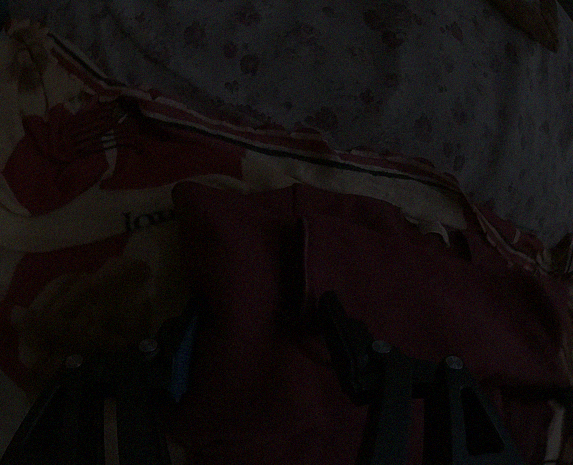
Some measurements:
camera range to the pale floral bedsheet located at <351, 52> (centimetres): 21.2
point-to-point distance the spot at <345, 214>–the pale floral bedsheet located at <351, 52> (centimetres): 16.9
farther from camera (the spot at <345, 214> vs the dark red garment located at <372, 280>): spot at <345, 214>
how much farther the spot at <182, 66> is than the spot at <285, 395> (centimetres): 11.4
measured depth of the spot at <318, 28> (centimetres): 20.3
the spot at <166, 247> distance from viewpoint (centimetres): 14.8
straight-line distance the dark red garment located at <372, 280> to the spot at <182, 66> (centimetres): 25.6
